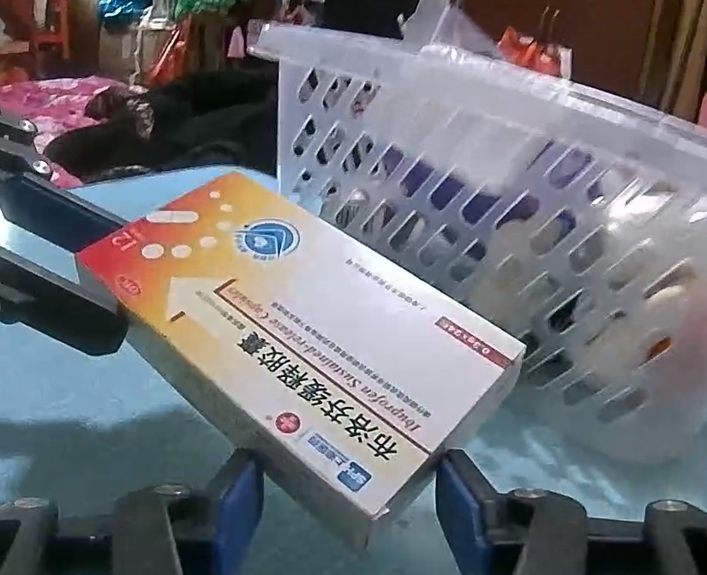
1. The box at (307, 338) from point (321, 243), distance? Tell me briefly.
They're about 3.7 cm apart.
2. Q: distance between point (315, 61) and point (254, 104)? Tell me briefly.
approx 123.7 cm
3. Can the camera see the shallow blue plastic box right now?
no
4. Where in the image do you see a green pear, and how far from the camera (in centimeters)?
No green pear in view, so I can't say.
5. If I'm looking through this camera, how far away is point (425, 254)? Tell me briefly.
It's 27.9 cm away.
